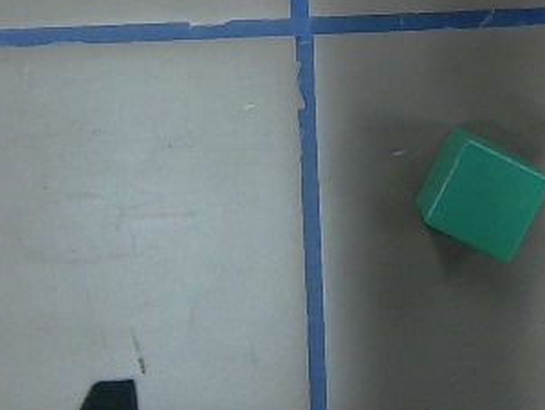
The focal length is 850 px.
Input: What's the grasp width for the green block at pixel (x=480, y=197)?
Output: 2.3 in
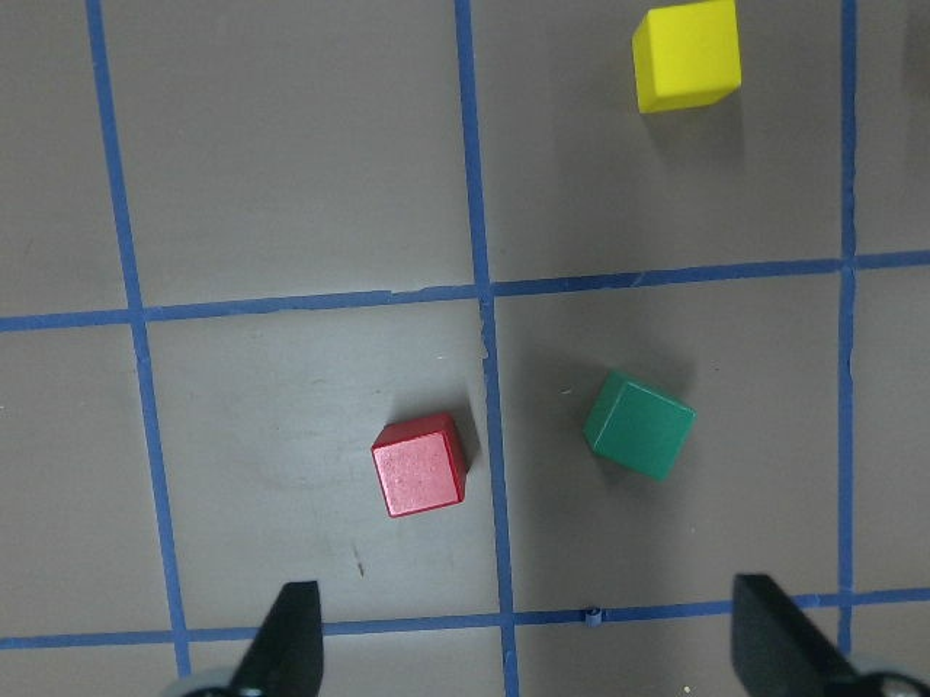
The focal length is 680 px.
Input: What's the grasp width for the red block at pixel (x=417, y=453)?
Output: 2.2 in
